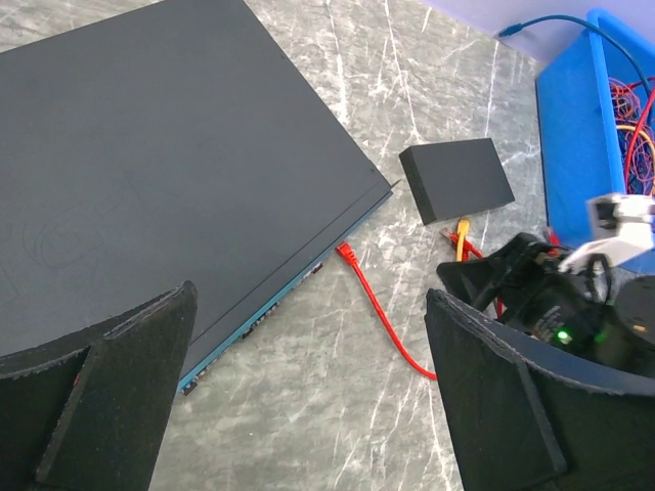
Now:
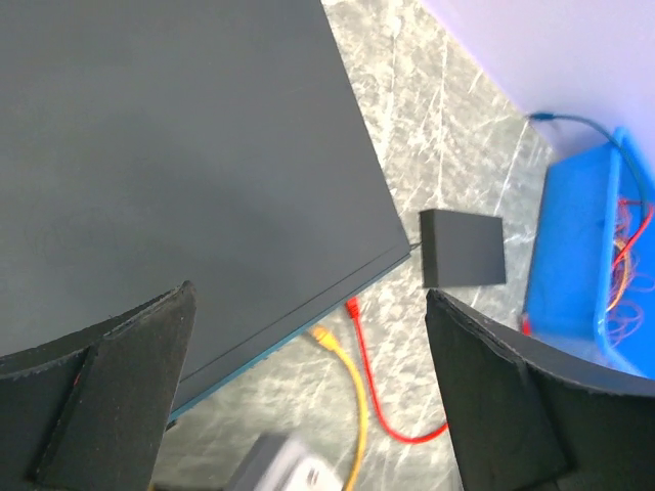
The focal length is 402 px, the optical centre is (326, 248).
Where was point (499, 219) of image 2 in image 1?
[488, 139]
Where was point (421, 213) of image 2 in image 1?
[400, 155]
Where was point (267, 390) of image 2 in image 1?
[285, 348]
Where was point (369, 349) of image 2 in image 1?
[381, 293]
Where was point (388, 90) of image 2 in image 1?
[334, 53]
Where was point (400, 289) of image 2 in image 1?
[399, 231]
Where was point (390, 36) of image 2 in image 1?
[323, 4]
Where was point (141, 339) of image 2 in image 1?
on the gripper
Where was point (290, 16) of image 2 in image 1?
[209, 13]
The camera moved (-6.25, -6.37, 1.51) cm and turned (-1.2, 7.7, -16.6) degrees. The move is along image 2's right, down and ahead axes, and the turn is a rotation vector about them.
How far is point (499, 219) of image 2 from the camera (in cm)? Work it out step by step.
Same point in image 1: (488, 139)
Lens distortion: small
Corrected for the turn = (488, 139) rotated by (1.2, -7.7, 16.6) degrees = (453, 177)
Disparity in x = 453 - 499 = -46 px
Pixels from centre = 453 - 326 = 127 px
Depth = (focal length * move right - pixels from centre * move ahead) / disparity = (402 * (-6.25) - 127 * 1.51) / (-46) = (-2512.5 - 191.77) / (-46) = -2704.27 / (-46) = 58.8 cm
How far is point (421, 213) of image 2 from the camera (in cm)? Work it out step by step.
Same point in image 1: (400, 155)
Lens distortion: small
Corrected for the turn = (400, 155) rotated by (1.2, -7.7, 16.6) degrees = (370, 165)
Disparity in x = 370 - 421 = -51 px
Pixels from centre = 370 - 326 = 44 px
Depth = (focal length * move right - pixels from centre * move ahead) / disparity = (402 * (-6.25) - 44 * 1.51) / (-51) = (-2512.5 - 66.44) / (-51) = -2578.94 / (-51) = 50.6 cm
